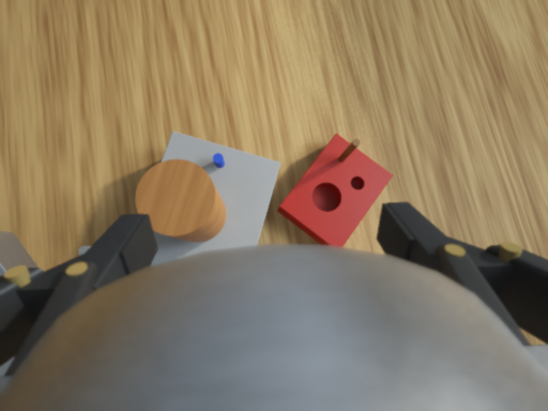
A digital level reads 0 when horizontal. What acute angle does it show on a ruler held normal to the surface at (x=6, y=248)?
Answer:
0°.
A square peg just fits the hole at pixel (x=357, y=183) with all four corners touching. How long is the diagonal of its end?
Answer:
0.4 inches.
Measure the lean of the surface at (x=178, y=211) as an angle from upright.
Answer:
90°.
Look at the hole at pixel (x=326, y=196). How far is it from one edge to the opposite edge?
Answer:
0.9 inches.
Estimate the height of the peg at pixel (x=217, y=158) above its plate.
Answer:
0.4 inches.
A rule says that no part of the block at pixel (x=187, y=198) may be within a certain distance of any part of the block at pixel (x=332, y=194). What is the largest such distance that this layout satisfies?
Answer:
0.3 inches.
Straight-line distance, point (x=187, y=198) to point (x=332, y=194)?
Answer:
5.1 inches.
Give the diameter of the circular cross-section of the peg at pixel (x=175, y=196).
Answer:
1.5 inches.
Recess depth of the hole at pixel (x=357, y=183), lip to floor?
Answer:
0.4 inches.
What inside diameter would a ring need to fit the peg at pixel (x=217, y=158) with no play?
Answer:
0.3 inches.
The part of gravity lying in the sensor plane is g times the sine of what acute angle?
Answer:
11°.
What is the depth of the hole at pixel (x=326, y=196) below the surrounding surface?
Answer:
0.5 inches.
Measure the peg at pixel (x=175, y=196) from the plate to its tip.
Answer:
2.4 inches.
